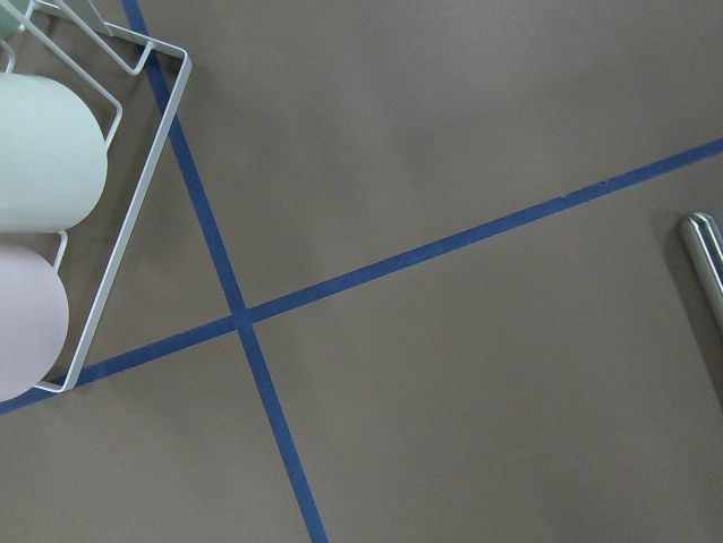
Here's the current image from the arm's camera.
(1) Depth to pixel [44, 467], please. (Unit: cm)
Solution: 31.8 cm
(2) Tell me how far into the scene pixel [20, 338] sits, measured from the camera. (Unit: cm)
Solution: 22.2 cm
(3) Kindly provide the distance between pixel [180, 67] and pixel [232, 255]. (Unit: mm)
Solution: 128 mm
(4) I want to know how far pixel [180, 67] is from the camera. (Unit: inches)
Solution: 13.6 in
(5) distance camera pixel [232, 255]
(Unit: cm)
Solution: 34.0 cm
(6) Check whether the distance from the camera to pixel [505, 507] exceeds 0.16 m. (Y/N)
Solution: Y
